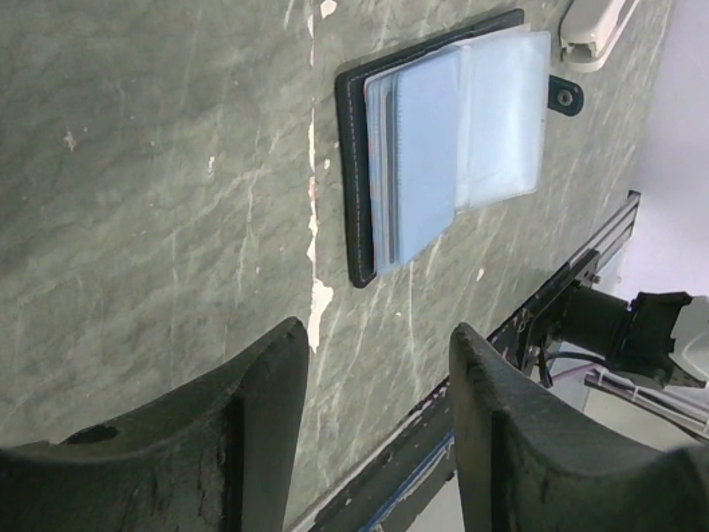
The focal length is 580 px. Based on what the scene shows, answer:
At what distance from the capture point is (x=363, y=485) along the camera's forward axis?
37.3cm

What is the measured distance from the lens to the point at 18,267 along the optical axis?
0.159m

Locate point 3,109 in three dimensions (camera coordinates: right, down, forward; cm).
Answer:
(-8.3, -3.8, 14.4)

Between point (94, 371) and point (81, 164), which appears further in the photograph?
point (94, 371)

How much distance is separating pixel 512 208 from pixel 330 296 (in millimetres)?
204

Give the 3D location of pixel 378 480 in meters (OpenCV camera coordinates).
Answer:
(0.017, 0.143, 0.386)

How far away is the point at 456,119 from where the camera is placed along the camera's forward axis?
0.289 meters

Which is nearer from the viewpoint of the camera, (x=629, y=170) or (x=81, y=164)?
(x=81, y=164)

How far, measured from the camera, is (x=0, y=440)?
0.563 feet

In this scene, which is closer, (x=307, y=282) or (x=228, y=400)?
(x=228, y=400)

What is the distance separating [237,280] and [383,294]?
108 mm

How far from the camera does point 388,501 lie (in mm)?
405

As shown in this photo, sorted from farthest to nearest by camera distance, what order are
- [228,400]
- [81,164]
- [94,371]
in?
[94,371] → [81,164] → [228,400]

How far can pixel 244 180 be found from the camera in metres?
0.210

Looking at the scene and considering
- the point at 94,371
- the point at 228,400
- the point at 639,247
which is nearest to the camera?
the point at 228,400

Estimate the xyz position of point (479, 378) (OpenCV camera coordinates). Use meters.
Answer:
(0.022, 0.020, 0.100)

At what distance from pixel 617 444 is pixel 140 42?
6.16 inches

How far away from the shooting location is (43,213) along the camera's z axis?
0.159 metres

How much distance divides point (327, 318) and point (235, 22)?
14.1 centimetres

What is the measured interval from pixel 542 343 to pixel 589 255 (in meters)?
0.147

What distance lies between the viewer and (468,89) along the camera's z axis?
291 millimetres

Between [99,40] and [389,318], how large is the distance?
0.212 m

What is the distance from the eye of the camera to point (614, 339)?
0.546 meters
